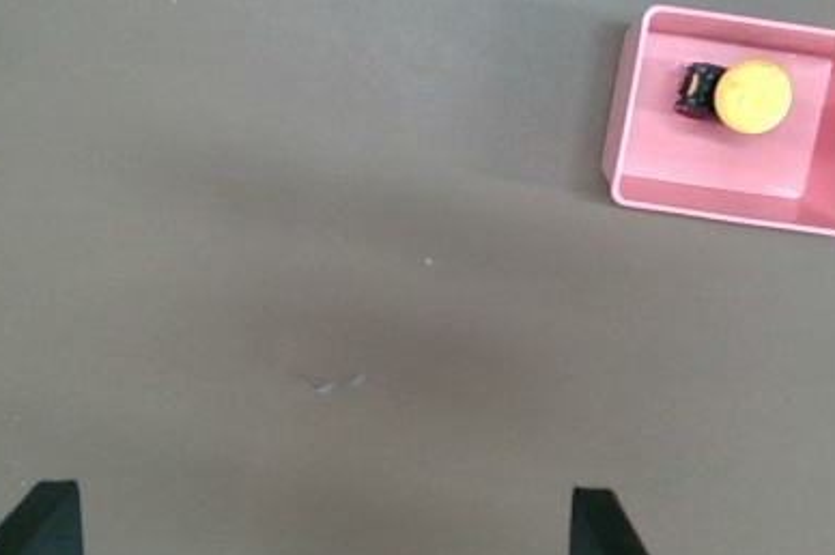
If a pan meant to centre the yellow button near (754, 95) went the right way but far too far, which edge of the view would the yellow button near (754, 95) drift toward, left or right?
Left
If the next step is backing off from the yellow button near (754, 95), which way, right or left in the camera image, should the gripper head?
Left
